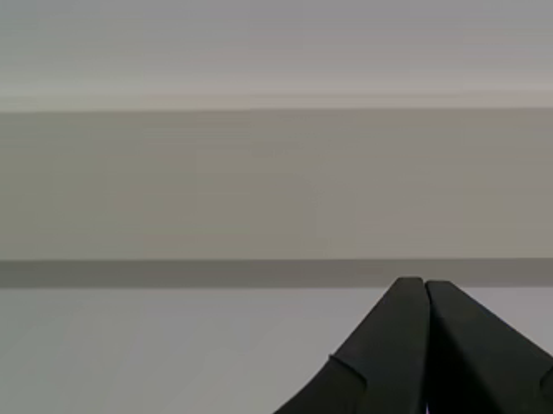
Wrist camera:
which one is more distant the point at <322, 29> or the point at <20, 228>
The point at <20, 228> is further.
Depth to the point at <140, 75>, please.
Close to 16.5 inches.
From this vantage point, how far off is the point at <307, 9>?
About 15.3 inches from the camera.
